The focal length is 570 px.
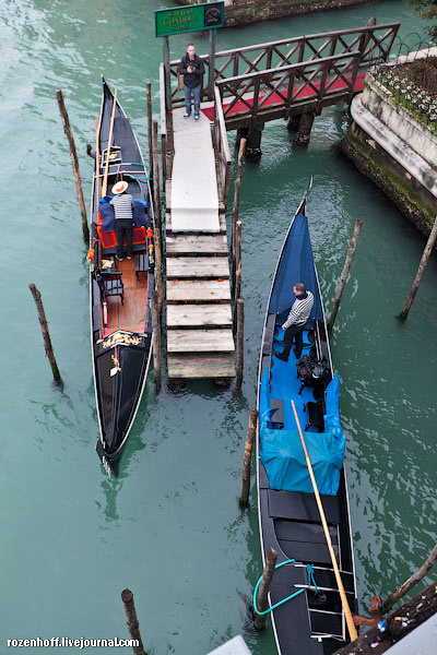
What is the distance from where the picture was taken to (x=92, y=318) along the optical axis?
7750 mm

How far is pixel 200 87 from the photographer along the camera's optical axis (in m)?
10.7

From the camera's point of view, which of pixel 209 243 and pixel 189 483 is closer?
pixel 189 483

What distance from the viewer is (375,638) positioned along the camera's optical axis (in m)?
3.18

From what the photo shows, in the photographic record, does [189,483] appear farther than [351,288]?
No

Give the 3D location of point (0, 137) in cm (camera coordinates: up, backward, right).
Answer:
(419, -1245, -480)

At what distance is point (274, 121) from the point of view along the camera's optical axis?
1339cm

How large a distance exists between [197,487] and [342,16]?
16880mm

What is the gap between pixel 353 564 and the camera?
5551 mm

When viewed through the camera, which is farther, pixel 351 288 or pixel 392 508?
pixel 351 288

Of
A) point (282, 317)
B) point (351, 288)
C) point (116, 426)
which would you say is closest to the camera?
point (116, 426)

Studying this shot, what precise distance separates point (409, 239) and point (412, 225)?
1.35ft

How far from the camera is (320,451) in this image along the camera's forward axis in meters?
6.11

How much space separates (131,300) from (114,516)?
308 centimetres

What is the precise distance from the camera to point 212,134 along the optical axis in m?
10.7

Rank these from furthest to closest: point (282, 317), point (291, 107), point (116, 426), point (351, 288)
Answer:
point (291, 107), point (351, 288), point (282, 317), point (116, 426)

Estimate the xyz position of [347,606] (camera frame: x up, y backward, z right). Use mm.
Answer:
(-2460, -4984, 1141)

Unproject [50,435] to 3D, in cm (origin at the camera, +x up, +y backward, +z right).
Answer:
(-140, -736, -218)

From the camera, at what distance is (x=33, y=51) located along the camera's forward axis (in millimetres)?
15305

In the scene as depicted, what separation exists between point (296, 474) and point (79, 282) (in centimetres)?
511

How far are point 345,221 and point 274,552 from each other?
7640 mm

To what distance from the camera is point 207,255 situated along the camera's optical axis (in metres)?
8.75

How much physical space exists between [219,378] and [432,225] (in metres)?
5.16
